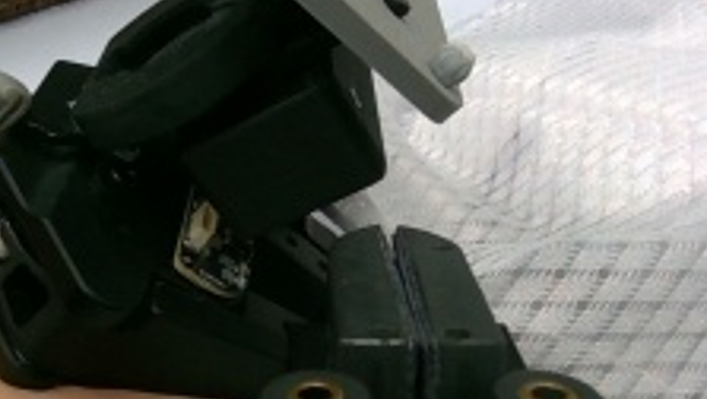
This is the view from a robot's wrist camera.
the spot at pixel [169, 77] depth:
3.1in
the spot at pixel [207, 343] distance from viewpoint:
3.6in
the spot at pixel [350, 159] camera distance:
3.5in
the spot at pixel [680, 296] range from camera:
6.8in
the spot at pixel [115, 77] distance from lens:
3.4in
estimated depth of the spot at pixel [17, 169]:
3.3in
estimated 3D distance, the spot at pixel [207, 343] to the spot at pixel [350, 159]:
1.2in
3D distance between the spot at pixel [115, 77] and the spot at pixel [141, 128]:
0.4in
